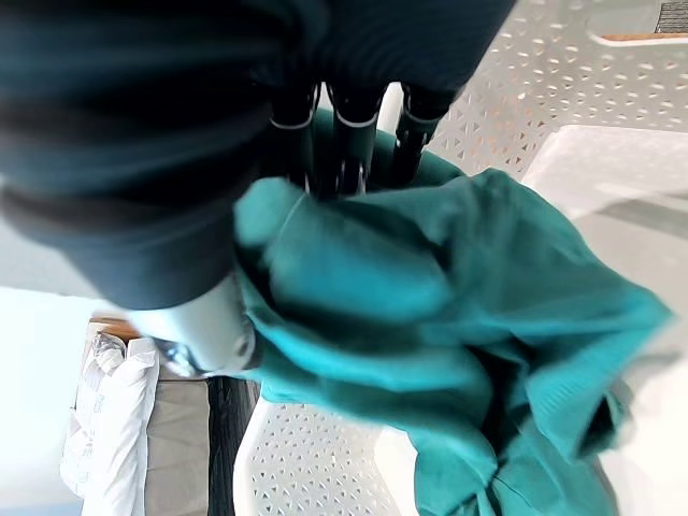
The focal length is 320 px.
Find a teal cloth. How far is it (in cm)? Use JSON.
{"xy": [445, 311], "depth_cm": 10.4}
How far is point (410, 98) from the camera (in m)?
0.093
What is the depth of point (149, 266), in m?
0.062
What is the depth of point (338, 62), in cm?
6.7
